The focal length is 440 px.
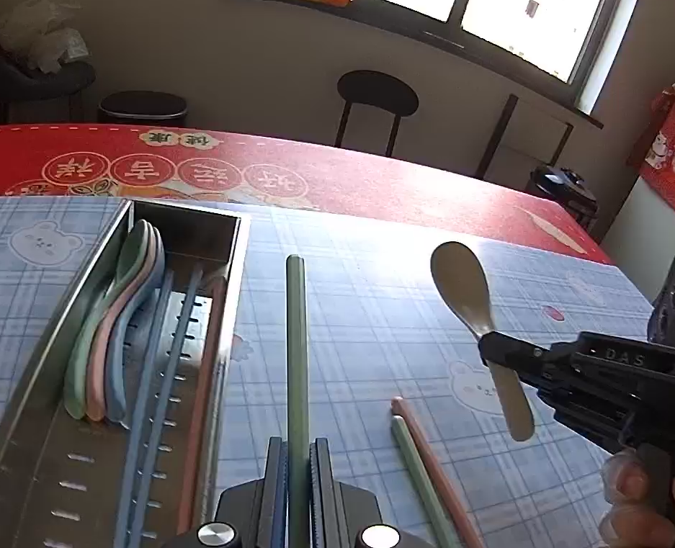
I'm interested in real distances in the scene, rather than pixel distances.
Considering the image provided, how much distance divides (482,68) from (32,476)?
5.178 ft

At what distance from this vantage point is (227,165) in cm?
48.0

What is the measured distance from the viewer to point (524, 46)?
1.488 m

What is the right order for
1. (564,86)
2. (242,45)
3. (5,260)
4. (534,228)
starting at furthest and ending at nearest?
(564,86)
(242,45)
(534,228)
(5,260)

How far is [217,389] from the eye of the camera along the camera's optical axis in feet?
0.629

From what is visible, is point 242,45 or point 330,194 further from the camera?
point 242,45

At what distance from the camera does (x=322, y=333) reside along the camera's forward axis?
0.303 metres

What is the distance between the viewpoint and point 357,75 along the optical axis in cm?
120.8

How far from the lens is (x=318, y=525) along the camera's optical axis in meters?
0.076

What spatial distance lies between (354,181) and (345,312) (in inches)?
10.15

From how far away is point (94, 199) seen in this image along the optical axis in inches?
13.96

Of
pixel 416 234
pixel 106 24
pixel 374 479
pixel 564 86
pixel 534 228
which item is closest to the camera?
pixel 374 479

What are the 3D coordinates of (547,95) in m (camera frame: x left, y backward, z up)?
(-0.806, -1.473, 0.704)

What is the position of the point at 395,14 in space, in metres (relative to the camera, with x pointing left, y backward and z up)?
(-0.207, -1.276, 0.862)

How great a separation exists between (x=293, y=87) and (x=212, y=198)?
0.945m

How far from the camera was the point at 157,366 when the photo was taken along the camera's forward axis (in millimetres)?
234

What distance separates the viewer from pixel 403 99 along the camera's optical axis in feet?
4.085

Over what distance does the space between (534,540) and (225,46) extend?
4.130ft

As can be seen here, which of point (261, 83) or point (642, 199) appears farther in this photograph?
point (642, 199)

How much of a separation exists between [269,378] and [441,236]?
0.303 m

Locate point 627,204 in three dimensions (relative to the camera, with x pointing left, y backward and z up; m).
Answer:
(-1.324, -1.705, 0.360)

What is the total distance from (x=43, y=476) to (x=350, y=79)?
1.255 m

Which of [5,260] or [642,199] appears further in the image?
[642,199]
